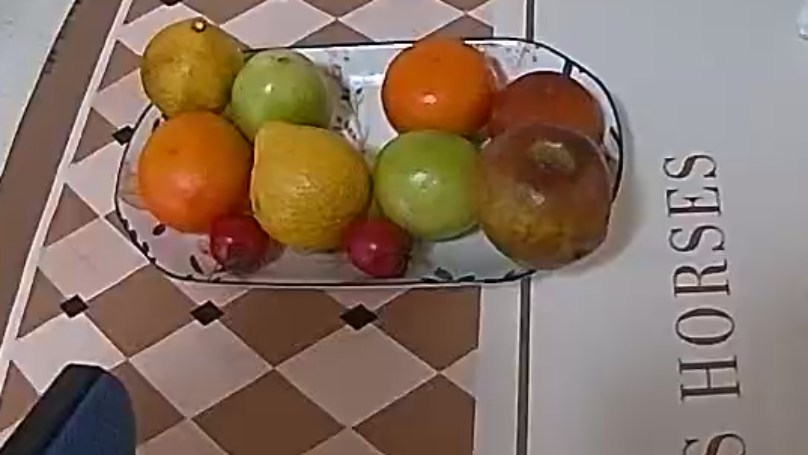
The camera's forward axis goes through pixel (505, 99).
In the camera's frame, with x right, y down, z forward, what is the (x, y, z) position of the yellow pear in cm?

(-9.1, 3.5, 43.4)

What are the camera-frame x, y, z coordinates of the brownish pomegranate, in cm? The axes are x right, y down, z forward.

(1.7, 3.5, 39.5)

